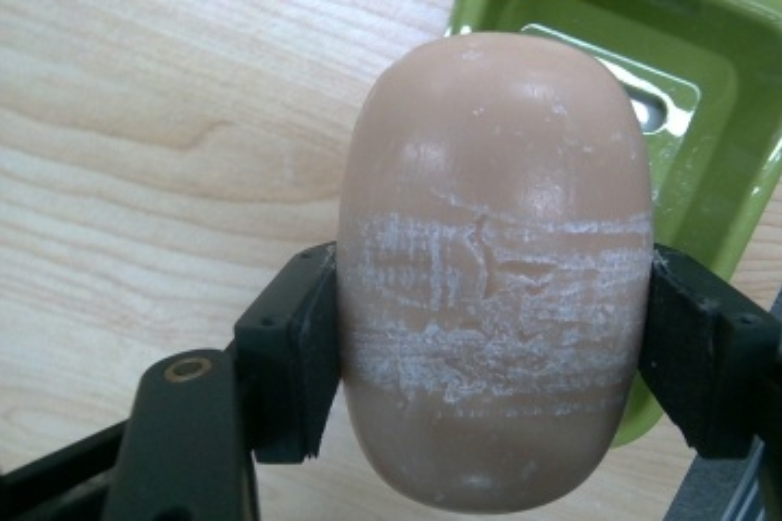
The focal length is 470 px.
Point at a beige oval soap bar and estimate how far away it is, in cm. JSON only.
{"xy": [494, 255], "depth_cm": 6.6}
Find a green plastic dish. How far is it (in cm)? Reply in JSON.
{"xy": [715, 59], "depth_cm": 13.5}
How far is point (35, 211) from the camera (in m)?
0.16
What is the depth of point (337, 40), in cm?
14.7
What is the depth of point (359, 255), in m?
0.07
